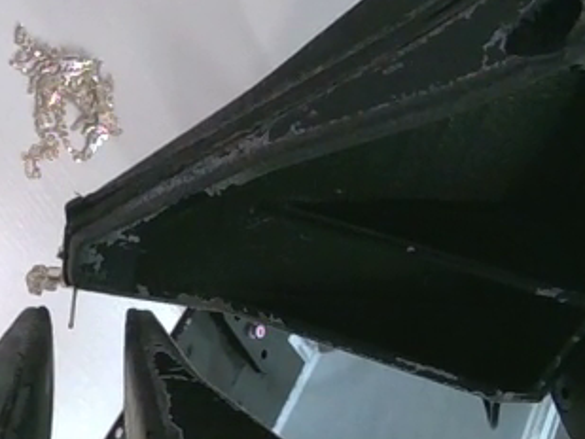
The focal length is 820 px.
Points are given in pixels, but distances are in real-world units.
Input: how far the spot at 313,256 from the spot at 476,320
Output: 2.9 cm.
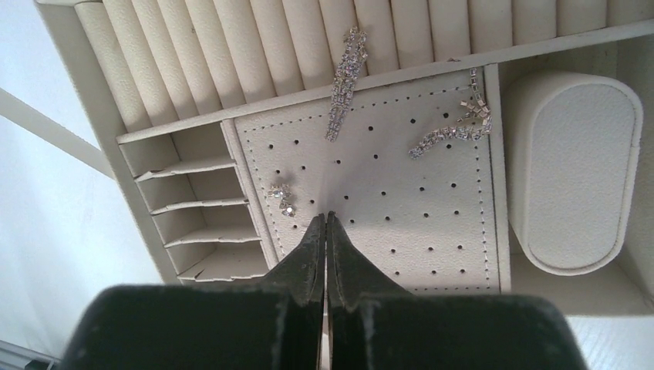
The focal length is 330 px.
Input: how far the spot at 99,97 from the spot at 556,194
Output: 19.7 cm.
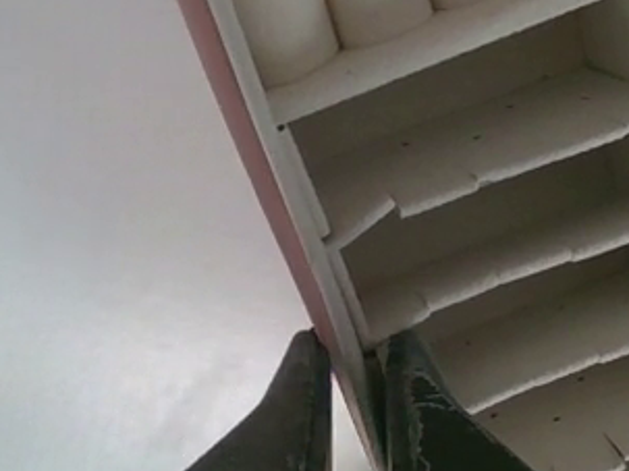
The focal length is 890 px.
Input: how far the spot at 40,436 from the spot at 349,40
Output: 13.0 cm.
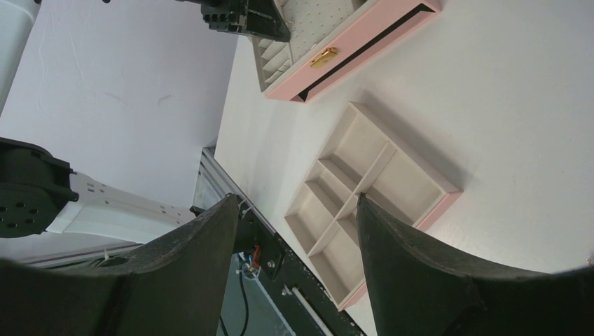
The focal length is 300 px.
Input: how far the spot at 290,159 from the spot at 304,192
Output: 7.4 cm.
